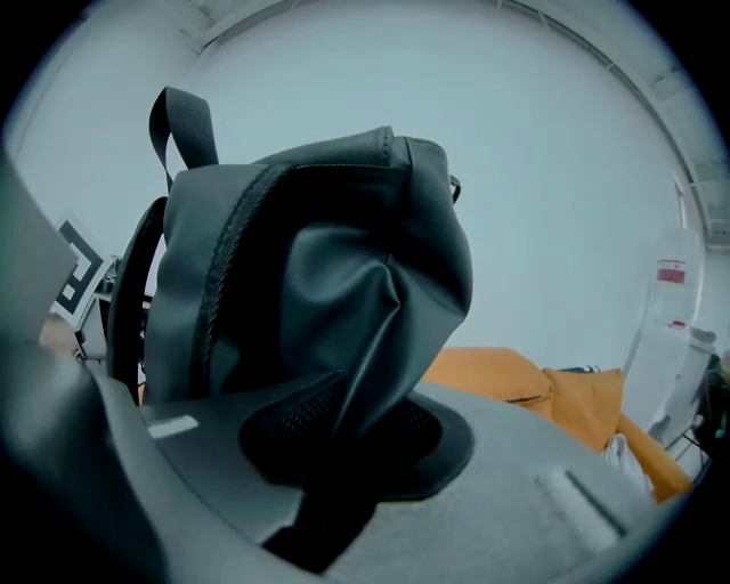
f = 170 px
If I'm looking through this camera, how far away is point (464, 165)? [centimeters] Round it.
It's 35 centimeters away.
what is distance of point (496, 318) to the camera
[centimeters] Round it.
It's roughly 39 centimeters from the lens.
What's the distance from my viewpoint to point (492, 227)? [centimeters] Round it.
Looks like 36 centimeters.
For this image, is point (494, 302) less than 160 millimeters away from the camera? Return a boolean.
false
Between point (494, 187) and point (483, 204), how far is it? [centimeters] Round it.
6 centimeters
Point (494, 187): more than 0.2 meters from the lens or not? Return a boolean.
true
